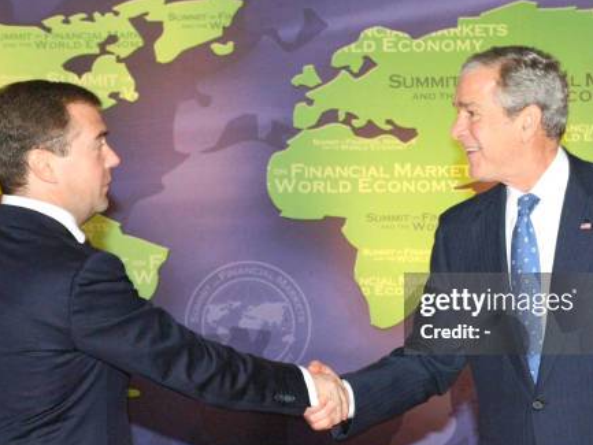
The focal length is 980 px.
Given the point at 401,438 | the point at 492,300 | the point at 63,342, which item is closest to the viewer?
the point at 63,342

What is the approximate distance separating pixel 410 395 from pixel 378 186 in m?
1.74

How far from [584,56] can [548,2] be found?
331 millimetres

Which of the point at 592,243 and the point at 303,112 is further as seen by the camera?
the point at 303,112

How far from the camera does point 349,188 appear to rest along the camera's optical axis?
197 inches

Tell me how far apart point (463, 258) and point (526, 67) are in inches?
25.4

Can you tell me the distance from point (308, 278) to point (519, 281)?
7.07ft

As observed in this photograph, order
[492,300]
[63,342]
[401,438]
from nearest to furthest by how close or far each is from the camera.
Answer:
[63,342]
[492,300]
[401,438]

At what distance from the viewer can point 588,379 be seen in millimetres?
2795

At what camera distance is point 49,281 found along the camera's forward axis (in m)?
2.51

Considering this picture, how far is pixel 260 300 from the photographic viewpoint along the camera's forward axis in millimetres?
5029

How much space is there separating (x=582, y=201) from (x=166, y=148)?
266 cm

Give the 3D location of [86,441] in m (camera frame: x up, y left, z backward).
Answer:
(-0.56, 0.54, -2.54)

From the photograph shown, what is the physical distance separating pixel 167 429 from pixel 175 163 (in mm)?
1359

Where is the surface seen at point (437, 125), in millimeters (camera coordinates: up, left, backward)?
(494, -716, -4963)

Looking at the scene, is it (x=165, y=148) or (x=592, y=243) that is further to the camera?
(x=165, y=148)

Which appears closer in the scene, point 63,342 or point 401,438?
point 63,342

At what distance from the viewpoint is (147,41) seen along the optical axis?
5101 millimetres

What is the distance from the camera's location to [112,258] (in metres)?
2.61

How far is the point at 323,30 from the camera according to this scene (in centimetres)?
502

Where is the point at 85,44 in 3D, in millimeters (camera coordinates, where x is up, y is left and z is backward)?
(923, 1092, -5131)

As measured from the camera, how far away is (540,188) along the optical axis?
9.99 ft

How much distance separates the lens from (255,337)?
16.5 feet
